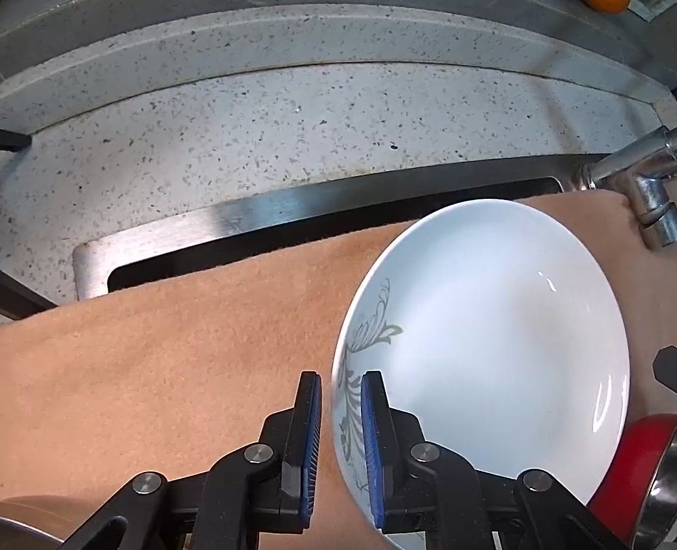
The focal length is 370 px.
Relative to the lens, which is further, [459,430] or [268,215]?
[268,215]

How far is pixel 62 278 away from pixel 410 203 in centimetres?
21.4

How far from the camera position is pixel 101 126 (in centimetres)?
18.6

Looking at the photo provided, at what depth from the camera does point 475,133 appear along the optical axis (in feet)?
0.827

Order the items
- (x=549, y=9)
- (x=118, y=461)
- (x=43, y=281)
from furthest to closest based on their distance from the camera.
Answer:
(x=549, y=9) > (x=43, y=281) > (x=118, y=461)

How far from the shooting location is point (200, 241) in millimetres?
186

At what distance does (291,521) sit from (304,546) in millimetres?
99

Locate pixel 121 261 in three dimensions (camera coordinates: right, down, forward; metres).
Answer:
(-0.118, -0.009, 0.175)

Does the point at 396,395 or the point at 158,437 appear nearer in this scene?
the point at 158,437

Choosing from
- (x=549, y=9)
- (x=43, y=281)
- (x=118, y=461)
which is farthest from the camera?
(x=549, y=9)

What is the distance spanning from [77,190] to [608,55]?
0.511 meters

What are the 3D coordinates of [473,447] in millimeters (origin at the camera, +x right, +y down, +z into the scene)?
(68, 86, 160)

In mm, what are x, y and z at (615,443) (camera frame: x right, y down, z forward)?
(160, 96, 149)

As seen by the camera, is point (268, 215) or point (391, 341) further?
point (268, 215)

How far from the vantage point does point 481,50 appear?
24.7cm

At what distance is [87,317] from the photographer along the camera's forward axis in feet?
0.437

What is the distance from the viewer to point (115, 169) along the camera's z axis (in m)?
0.184

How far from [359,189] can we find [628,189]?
22.7cm

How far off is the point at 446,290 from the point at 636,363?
0.188 metres

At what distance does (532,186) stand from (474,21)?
0.139 meters

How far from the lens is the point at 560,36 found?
244mm

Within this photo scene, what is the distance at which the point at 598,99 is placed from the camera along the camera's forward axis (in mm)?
325

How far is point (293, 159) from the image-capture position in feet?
0.694
